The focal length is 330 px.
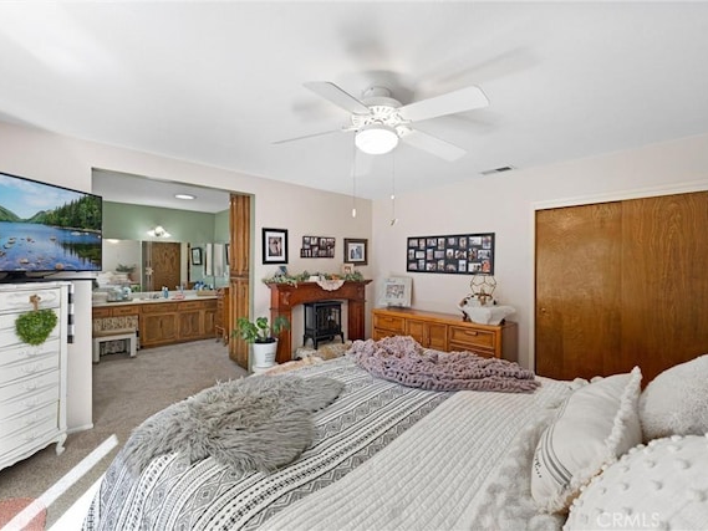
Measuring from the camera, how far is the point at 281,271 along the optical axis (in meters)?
3.98

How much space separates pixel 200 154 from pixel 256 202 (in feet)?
2.80

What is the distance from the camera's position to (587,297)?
3.19m

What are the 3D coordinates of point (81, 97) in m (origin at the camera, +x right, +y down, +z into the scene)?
(-1.61, -0.99, 1.92)

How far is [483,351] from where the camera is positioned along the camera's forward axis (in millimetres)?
3431

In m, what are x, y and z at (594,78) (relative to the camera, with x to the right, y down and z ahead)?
(1.27, -0.99, 1.81)

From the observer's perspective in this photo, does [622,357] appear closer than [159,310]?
Yes

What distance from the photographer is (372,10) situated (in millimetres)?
1299

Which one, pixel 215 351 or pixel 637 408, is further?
pixel 215 351

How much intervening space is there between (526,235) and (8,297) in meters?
4.24

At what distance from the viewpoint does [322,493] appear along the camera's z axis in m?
0.95

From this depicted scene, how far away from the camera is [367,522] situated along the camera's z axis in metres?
0.84

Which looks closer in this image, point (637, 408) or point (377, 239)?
point (637, 408)

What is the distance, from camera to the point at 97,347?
432 cm

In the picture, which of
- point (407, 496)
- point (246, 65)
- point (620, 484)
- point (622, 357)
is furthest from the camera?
point (622, 357)

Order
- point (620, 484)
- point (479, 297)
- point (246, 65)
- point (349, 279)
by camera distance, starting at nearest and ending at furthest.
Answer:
point (620, 484) < point (246, 65) < point (479, 297) < point (349, 279)

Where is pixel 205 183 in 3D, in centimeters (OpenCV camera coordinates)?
(-153, -84, 337)

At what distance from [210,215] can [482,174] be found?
5.13 metres

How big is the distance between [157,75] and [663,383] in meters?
2.49

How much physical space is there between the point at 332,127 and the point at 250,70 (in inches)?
31.9

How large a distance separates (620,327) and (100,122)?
4472mm

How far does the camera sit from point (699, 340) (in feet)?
8.77

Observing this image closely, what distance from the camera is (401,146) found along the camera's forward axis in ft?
9.33
